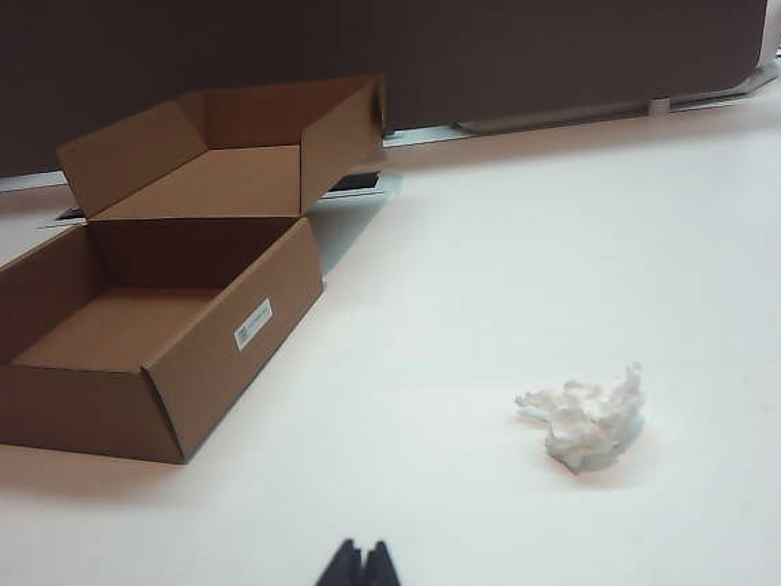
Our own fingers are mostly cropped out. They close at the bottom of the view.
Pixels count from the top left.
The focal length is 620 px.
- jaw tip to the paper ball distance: 22.3 cm
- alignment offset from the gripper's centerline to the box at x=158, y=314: left 19.8 cm, down 15.6 cm
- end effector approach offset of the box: 33.8 cm
